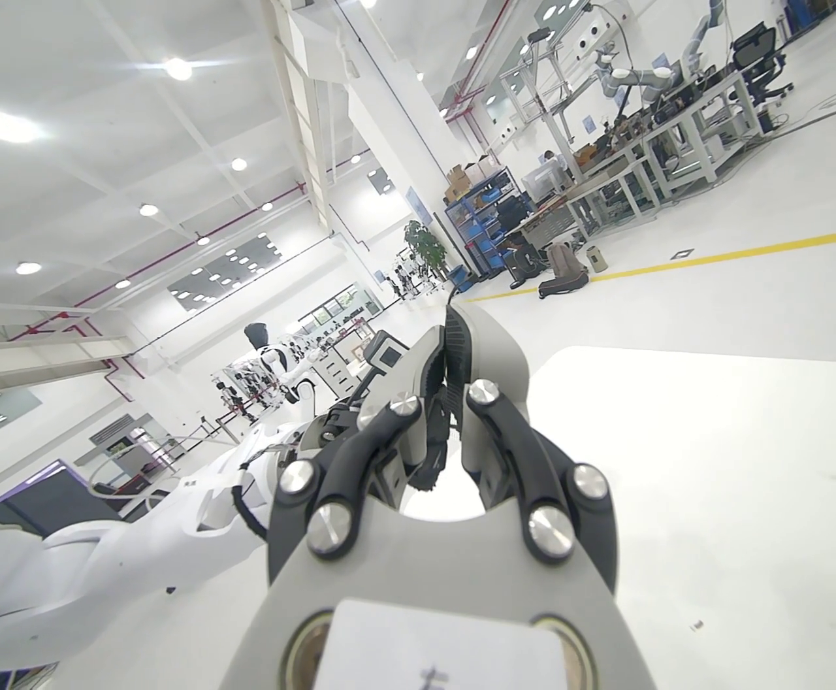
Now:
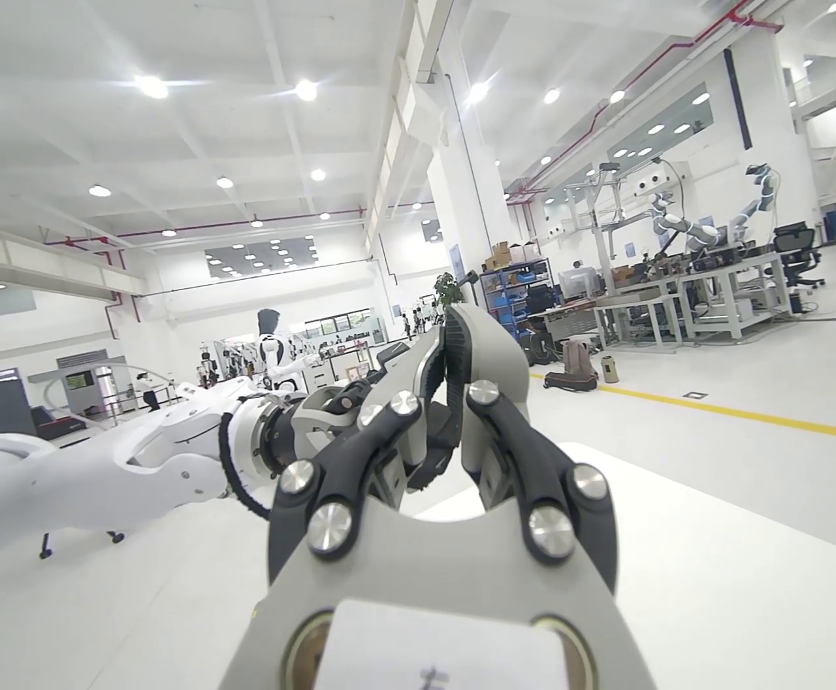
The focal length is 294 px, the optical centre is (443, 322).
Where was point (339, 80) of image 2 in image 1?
[208, 42]
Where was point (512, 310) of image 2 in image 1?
[488, 235]
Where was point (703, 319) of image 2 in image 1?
[676, 174]
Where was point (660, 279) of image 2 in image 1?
[624, 146]
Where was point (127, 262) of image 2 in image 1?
[99, 327]
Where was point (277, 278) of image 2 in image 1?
[250, 288]
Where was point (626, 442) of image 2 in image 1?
[627, 321]
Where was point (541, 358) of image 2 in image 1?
[530, 272]
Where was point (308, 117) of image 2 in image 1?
[197, 100]
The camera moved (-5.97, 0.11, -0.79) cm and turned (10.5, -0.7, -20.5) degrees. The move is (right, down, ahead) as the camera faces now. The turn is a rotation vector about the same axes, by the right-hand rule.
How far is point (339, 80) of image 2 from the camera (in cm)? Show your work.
Same point in image 1: (208, 42)
Lens distortion: small
Without the rotation = (208, 42) rotated by (-10.5, 0.7, 20.5) degrees = (335, 81)
Parallax in x = 335 - 339 = -4 px, too small to triangulate
Estimated depth ≈ 391.1 cm
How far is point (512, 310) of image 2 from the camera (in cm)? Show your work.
Same point in image 1: (488, 235)
Lens distortion: small
Without the rotation = (488, 235) rotated by (-10.5, 0.7, 20.5) degrees = (508, 311)
Parallax in x = 508 - 512 = -4 px, too small to triangulate
Estimated depth ≈ 433.8 cm
